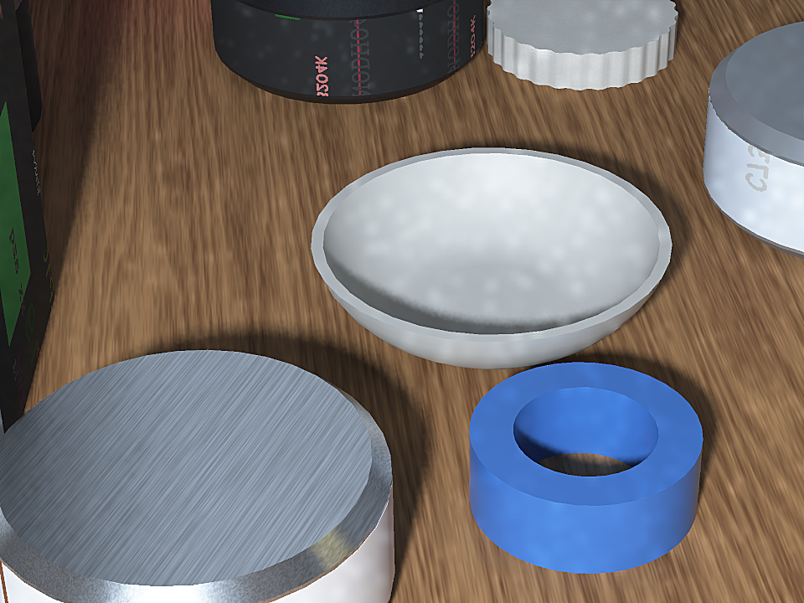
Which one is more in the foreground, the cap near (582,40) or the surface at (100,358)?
surface at (100,358)
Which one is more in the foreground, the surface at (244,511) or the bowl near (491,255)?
surface at (244,511)
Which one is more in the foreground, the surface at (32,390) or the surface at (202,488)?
surface at (202,488)
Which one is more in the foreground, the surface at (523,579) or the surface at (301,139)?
surface at (523,579)
